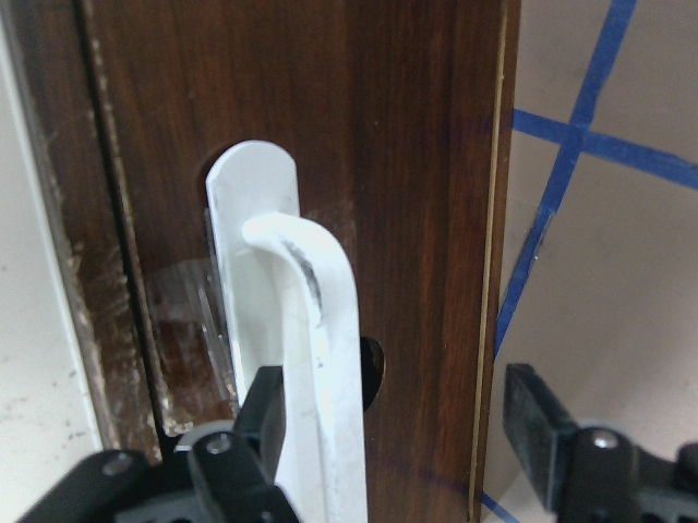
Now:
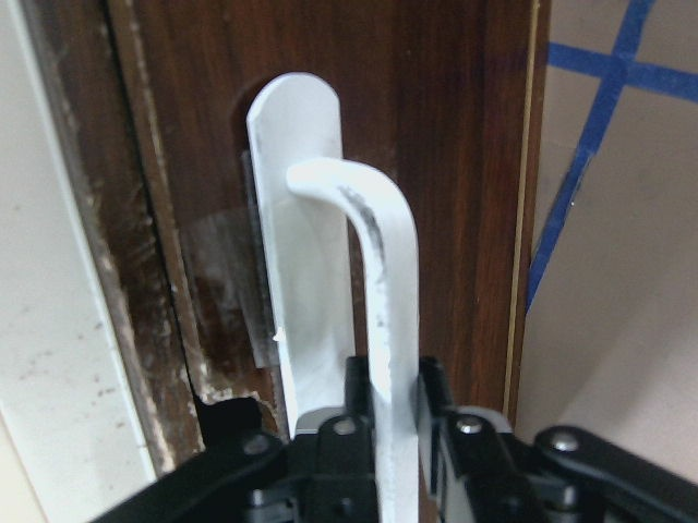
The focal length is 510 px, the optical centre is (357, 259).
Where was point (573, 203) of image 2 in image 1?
[536, 256]
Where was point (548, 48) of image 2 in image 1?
[513, 114]
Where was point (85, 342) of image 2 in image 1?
[59, 389]
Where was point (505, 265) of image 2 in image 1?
[472, 313]
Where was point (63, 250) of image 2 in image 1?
[43, 305]
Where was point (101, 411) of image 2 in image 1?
[71, 453]
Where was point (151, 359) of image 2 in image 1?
[119, 405]
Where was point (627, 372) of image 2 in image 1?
[588, 420]
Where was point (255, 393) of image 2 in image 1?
hidden
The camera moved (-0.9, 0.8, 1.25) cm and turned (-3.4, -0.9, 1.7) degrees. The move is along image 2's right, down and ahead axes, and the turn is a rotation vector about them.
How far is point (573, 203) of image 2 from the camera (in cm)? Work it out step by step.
In image 1: (536, 256)
Lens distortion: small
With the camera's turn undone = (536, 256) rotated by (3.4, 0.9, -1.7) degrees = (545, 220)
Disparity in x = 545 − 573 = -28 px
Pixels from centre = 545 − 357 = 188 px
Depth = (focal length × move right − pixels from centre × move ahead) ÷ disparity = (510 × (-0.9) − 188 × 1.25) ÷ (-28) = (-459 − 235) ÷ (-28) = -694 ÷ (-28) = 24.8 cm
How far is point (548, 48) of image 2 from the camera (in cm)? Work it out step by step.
In image 1: (513, 114)
Lens distortion: small
With the camera's turn undone = (513, 114) rotated by (3.4, 0.9, -1.7) degrees = (520, 75)
Disparity in x = 520 − 548 = -28 px
Pixels from centre = 520 − 357 = 163 px
Depth = (focal length × move right − pixels from centre × move ahead) ÷ disparity = (510 × (-0.9) − 163 × 1.25) ÷ (-28) = (-459 − 203.75) ÷ (-28) = -662.75 ÷ (-28) = 23.7 cm
